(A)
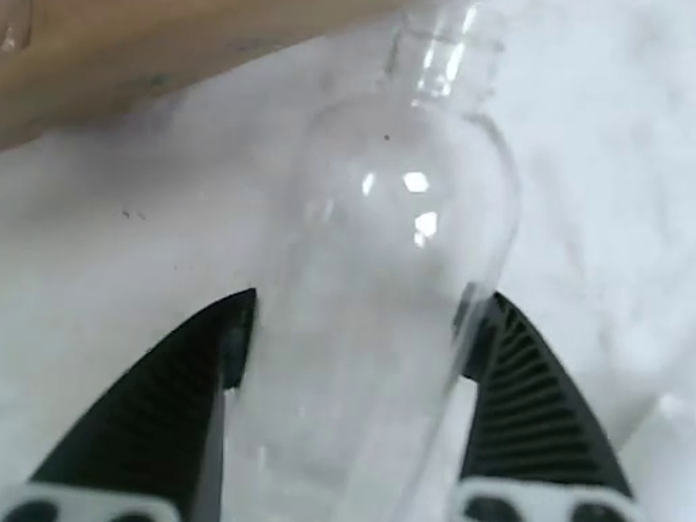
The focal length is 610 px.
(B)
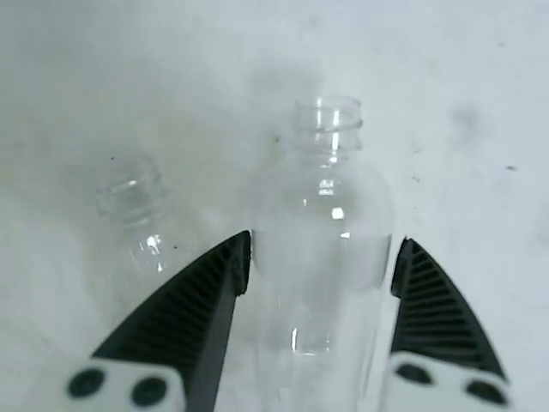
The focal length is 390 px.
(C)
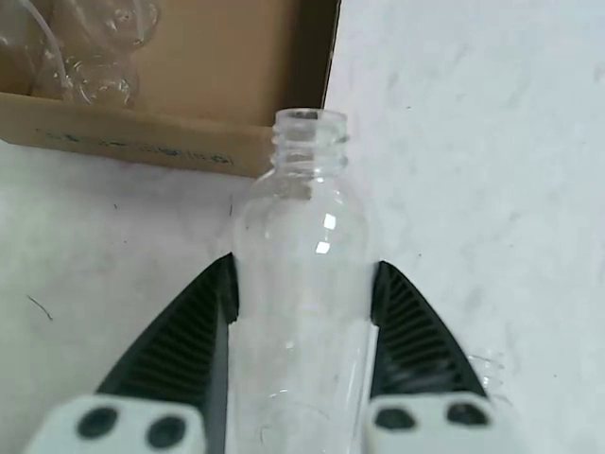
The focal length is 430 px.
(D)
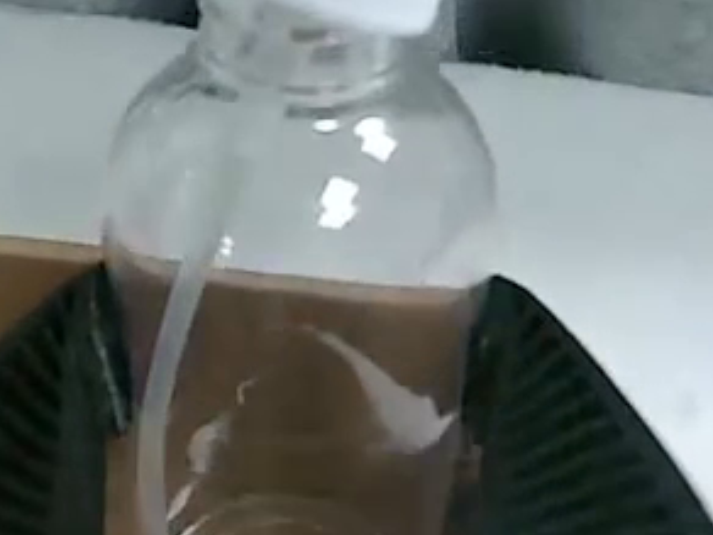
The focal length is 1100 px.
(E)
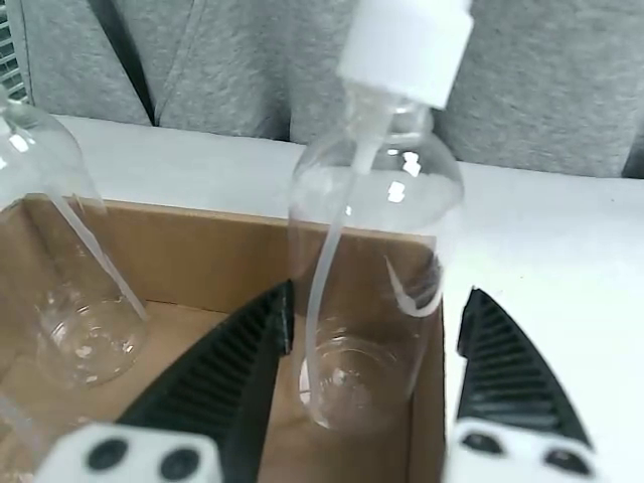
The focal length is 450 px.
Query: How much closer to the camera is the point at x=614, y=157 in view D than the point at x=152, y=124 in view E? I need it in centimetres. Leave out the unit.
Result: 5.8
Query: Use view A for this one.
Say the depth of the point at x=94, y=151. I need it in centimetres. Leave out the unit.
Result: 14.3
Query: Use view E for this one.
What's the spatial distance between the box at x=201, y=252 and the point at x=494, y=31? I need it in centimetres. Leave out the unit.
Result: 19.7
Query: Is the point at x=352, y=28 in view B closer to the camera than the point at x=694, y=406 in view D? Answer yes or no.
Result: yes
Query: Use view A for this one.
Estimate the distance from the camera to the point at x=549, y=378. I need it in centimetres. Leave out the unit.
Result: 10.9
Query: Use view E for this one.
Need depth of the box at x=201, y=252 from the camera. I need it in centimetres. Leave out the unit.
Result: 18.3
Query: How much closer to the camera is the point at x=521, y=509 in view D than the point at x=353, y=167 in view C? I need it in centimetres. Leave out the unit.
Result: 12.4
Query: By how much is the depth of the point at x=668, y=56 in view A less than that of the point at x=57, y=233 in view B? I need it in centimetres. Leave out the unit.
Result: 2.9
